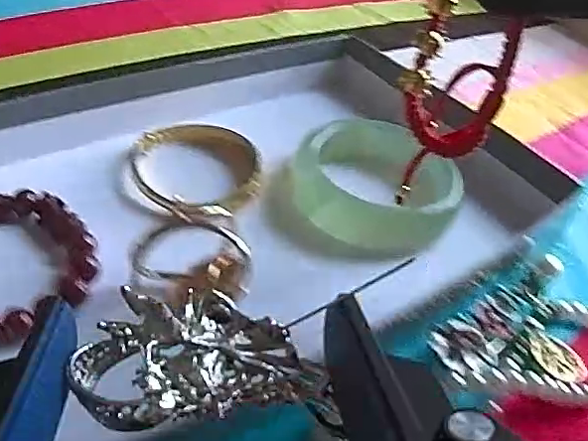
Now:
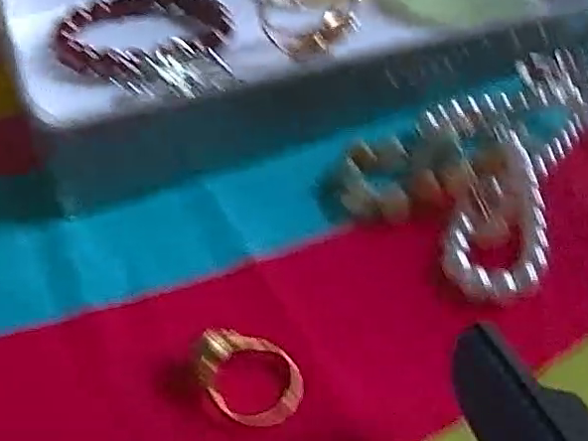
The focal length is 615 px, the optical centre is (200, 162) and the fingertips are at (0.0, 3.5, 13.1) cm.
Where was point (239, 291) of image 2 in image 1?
out of view
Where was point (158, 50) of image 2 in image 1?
[4, 312]
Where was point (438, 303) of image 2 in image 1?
out of view
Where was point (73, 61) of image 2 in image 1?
out of view
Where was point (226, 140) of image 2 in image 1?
out of view
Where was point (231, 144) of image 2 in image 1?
out of view
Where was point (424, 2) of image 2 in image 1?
[326, 219]
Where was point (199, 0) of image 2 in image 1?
[57, 212]
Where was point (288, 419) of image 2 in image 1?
out of view
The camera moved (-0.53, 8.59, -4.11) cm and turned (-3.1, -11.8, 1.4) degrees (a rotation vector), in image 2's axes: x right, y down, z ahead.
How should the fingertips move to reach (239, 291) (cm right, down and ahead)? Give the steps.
Match in image 1: out of view, so can't triangulate
Depth: about 16.1 cm
Right of the camera = (x - centre x) * depth / focal length = (239 - 200) * 16.1 / 615 = 1.0 cm
Down from the camera = (y - centre y) * depth / focal length = (291 - 162) * 16.1 / 615 = 3.4 cm
Offset = (right, down, depth) - fingertips = (1.0, 3.4, 16.1) - (0.0, 3.5, 13.1) = (1.0, -0.1, 3.0) cm
Between the fingers? no
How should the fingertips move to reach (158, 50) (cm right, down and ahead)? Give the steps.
Match in image 1: (4, 312)
Lens distortion: noticeable, but triangulation still works here
Without the rotation = (4, 312) rotated by (3.1, 11.8, -1.4) degrees = (141, 275)
Parallax in y = 275 - 50 = 225 px
Pixels from centre = 275 - 162 = 113 px
Depth = (focal length * move down - pixels from centre * move ahead) / parallax = (615 * 8.59 - 113 * (-4.11)) / 225 = (5282.85 - (-464.43)) / 225 = 5747.28 / 225 = 25.5 cm
Right of the camera = (x - centre x) * depth / focal length = (158 - 200) * 25.5 / 615 = -1.7 cm
Down from the camera = (y - centre y) * depth / focal length = (50 - 162) * 25.5 / 615 = -4.6 cm
Offset = (right, down, depth) - fingertips = (-1.7, -4.6, 25.5) - (0.0, 3.5, 13.1) = (-1.7, -8.1, 12.4) cm
Between the fingers? no
